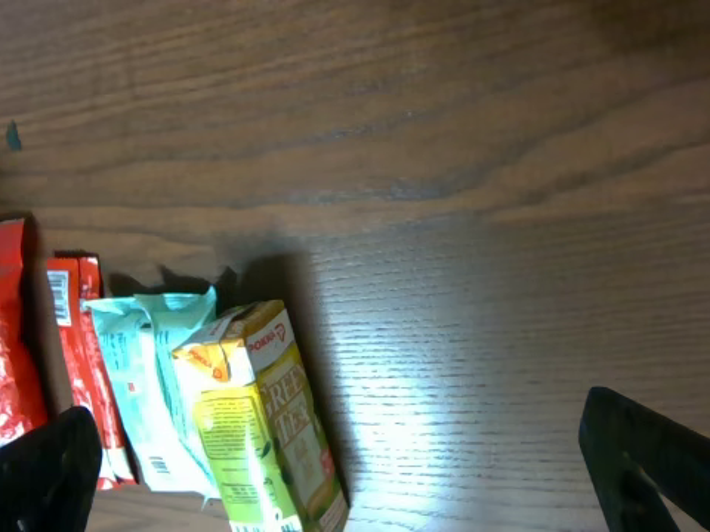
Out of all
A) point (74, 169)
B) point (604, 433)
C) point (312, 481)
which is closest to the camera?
point (604, 433)

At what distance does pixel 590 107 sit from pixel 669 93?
2.8 centimetres

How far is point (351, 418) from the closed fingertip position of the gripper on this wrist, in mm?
174

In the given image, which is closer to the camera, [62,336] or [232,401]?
[232,401]

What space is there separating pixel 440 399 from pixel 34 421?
253 mm

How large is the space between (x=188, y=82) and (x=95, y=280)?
0.13 meters

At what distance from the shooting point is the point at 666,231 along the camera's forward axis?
20.9cm

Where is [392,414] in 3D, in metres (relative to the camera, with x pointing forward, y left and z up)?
(0.256, -0.019, -0.079)

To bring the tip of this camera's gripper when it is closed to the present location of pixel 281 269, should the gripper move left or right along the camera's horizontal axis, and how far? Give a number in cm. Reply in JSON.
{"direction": "left", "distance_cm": 3.3}

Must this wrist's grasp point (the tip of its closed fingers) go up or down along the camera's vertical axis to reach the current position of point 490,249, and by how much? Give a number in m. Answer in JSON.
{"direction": "up", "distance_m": 0.042}

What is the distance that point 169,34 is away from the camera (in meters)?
0.23

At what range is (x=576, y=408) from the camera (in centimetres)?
23.5

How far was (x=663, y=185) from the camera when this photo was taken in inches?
8.09

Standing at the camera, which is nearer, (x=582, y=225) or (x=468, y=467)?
(x=582, y=225)

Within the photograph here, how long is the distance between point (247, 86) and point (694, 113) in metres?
0.19

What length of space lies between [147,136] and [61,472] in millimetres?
205

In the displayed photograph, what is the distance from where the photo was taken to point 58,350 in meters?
0.29

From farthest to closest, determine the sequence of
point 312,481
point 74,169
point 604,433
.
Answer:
point 74,169, point 312,481, point 604,433

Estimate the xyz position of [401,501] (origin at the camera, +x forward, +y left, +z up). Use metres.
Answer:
(0.267, -0.025, -0.131)

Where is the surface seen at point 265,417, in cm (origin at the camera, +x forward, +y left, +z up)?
(21.0, 4.0, -6.7)

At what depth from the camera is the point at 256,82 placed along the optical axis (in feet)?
0.75

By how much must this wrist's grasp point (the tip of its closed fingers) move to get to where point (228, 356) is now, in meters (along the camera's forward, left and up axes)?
(0.111, 0.049, -0.005)

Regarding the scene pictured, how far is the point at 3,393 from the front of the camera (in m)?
0.28

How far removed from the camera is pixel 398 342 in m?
0.24

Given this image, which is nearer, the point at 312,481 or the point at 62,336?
the point at 312,481

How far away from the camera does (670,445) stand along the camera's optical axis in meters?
0.07

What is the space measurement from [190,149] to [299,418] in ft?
0.49
